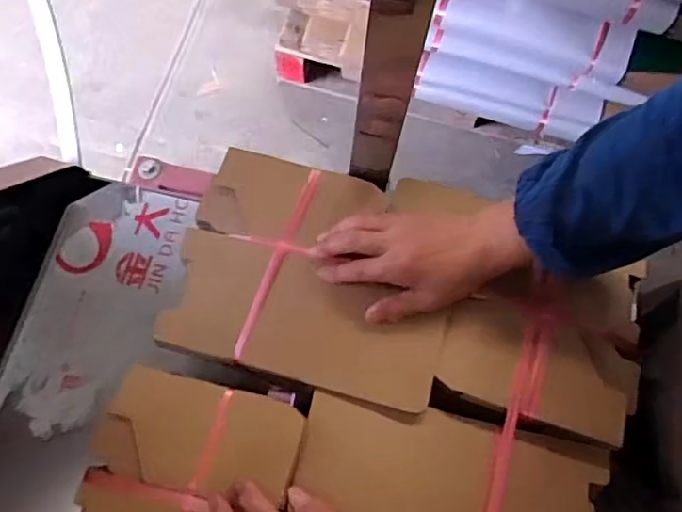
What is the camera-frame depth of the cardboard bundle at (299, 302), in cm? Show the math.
Edge pixels: (184, 239), (446, 313)
True size across the line of sight ≈ 26.2 cm
Apparent size = √((446 − 184)² + (313 − 239)²) = 272 px
Focal length ≈ 600 px
Depth = focal length × true size ÷ apparent size = 600 × 26.2 ÷ 272 = 57.8 cm
